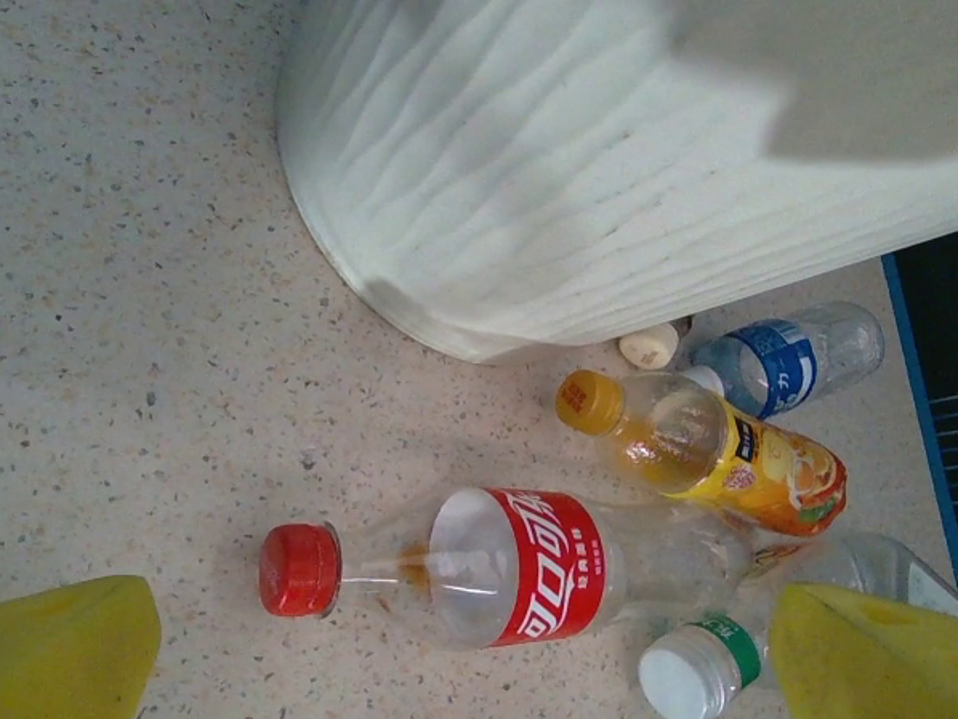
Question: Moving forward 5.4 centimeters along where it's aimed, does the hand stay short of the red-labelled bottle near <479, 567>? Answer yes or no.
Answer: Yes

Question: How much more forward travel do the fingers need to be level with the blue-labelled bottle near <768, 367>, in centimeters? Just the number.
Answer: 27.8

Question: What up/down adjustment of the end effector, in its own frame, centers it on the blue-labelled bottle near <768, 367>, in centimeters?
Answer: down 9.0

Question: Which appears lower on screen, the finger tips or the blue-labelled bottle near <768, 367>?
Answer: The finger tips

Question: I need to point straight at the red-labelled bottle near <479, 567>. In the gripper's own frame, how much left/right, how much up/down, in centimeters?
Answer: right 0.7, down 9.6

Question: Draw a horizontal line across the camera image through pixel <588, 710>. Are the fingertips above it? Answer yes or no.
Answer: Yes

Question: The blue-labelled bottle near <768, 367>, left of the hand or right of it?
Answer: right

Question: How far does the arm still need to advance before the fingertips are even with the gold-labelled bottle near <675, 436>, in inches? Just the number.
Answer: 7.9

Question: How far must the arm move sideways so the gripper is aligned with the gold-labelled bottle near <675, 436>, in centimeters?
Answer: right 10.6

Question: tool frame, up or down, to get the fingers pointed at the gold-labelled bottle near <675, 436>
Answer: down

